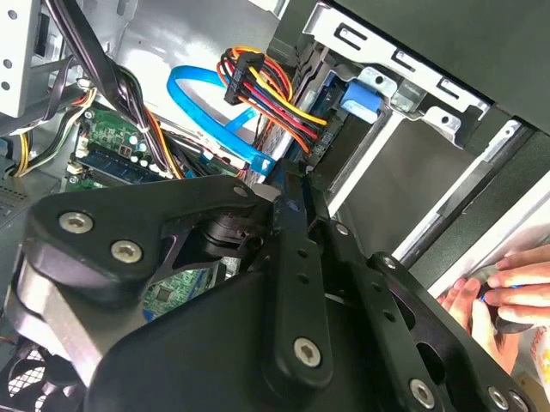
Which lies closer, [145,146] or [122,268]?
[122,268]

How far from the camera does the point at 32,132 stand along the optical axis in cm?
28.8

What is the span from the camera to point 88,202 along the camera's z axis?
0.246ft

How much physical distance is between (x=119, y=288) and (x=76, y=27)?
15.7cm

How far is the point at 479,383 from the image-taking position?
0.079m

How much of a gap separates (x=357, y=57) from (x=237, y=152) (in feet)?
0.209

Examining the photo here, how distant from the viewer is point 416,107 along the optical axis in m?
0.150

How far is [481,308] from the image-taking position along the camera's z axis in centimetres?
35.5

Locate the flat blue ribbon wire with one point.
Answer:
[199, 114]

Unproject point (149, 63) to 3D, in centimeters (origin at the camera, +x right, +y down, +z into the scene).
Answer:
(-10.6, -12.2, 29.1)

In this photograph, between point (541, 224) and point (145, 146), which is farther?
point (541, 224)

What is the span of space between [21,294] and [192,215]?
0.134 feet

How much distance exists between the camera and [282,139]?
0.171 meters

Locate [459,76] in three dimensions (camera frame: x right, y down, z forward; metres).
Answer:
(0.071, -0.049, 0.128)

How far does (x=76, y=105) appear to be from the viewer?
277 millimetres

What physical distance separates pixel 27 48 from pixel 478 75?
0.180 meters

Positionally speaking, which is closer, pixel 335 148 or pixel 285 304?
pixel 285 304

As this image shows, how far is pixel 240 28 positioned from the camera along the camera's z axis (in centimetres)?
27.6
